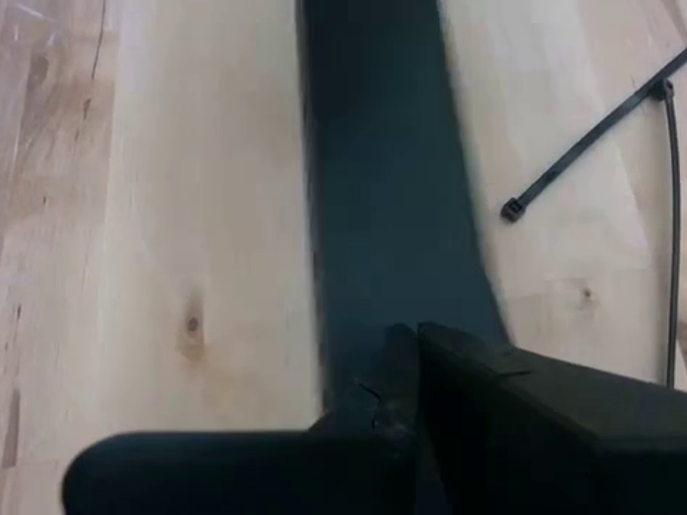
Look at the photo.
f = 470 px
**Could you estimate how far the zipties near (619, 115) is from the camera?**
Around 19 cm

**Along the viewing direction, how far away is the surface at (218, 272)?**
Around 19 cm

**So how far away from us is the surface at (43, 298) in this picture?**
Around 20 cm

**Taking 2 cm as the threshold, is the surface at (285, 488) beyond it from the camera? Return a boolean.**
True

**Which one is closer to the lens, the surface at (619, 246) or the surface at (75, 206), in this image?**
The surface at (619, 246)

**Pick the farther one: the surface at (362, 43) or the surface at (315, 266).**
The surface at (362, 43)

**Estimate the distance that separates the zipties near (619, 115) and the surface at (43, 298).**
Around 25 cm

